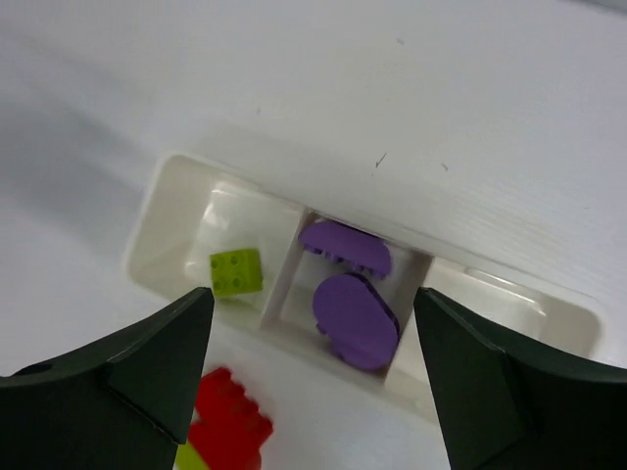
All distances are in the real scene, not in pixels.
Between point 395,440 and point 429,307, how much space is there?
0.18 meters

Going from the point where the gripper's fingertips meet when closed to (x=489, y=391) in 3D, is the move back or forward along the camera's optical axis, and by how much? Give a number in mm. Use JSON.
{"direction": "back", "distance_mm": 63}

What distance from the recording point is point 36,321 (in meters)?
0.34

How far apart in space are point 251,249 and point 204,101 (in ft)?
0.45

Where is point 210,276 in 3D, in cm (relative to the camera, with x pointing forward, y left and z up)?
(30.8, 8.8, -2.9)

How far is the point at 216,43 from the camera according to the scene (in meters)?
0.33

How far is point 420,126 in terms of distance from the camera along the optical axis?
11.05 inches

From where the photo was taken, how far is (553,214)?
0.841ft

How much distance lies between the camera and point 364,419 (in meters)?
0.27

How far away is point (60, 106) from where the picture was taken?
0.36 meters

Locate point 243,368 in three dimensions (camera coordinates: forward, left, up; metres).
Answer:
(0.297, 0.060, -0.100)

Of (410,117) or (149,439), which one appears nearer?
(149,439)

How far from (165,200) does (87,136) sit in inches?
5.68

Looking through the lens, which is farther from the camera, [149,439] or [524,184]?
[524,184]

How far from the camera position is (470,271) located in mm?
264

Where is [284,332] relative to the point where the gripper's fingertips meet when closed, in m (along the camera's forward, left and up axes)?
(0.130, 0.023, -0.045)

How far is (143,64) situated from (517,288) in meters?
0.36

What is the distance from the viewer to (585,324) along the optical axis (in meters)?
0.25

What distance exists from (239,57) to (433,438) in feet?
1.07

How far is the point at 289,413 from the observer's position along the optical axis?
11.27 inches

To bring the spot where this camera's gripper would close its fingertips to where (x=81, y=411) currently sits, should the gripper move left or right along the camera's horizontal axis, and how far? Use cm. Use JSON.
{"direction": "left", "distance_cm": 3.9}

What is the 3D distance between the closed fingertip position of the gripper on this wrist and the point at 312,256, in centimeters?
14.0

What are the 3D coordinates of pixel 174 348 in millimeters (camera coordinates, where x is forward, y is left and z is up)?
(108, 41, -31)

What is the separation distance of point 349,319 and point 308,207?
0.09 m

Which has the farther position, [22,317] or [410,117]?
[22,317]

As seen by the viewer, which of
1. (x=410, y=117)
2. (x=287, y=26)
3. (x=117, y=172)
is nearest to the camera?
(x=410, y=117)

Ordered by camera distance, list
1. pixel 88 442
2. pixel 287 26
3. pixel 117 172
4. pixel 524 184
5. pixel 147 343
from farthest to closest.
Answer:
pixel 117 172, pixel 287 26, pixel 524 184, pixel 147 343, pixel 88 442
